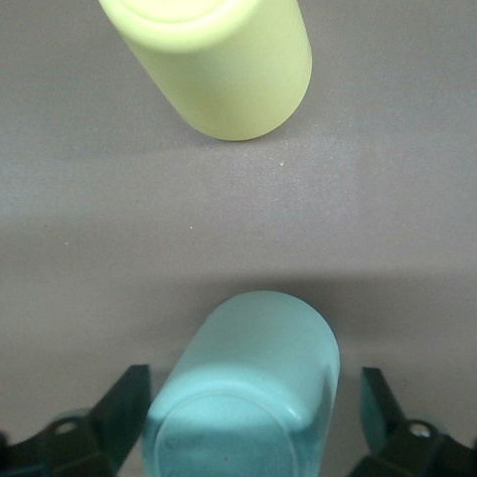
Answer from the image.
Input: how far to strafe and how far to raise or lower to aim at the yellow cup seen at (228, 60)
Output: Adjust 8 mm to the left and 122 mm up.
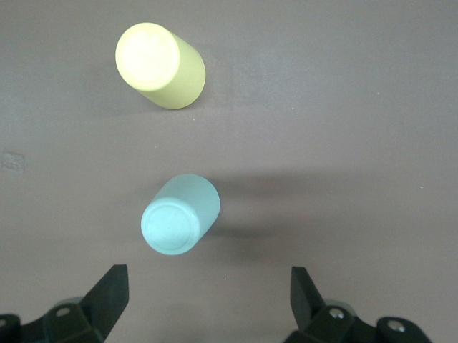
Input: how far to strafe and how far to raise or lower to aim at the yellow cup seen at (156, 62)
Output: Adjust 52 mm to the left and 144 mm up.
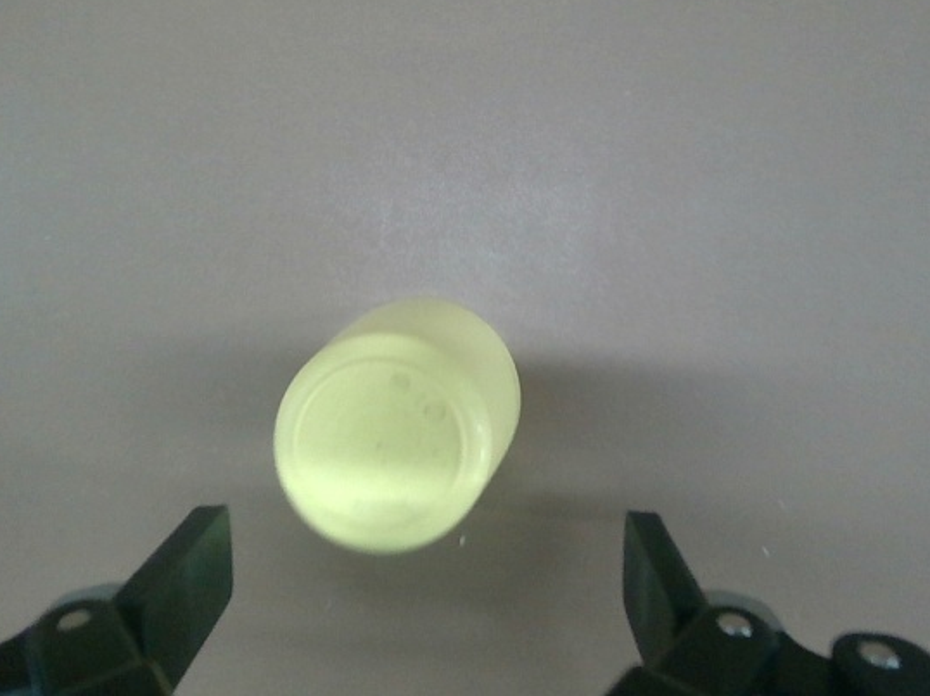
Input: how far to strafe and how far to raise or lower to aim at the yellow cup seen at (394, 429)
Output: Adjust 10 mm to the left and 23 mm up.
